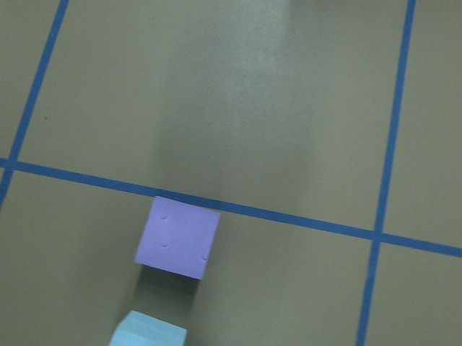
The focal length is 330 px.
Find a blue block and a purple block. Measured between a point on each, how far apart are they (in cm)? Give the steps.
Blue block: at (140, 329), depth ≈ 29.1 cm
Purple block: at (177, 239), depth ≈ 28.2 cm
Difference in the image plane ≈ 8.7 cm
Depth difference = 29.1 - 28.2 = 0.9 cm
Straight-line distance = √(difference in the image plane² + depth difference²) = √(8.7² + 0.9²) = 8.7 cm
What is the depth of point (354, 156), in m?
0.360
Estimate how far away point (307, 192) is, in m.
0.352
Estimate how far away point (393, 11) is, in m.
0.388
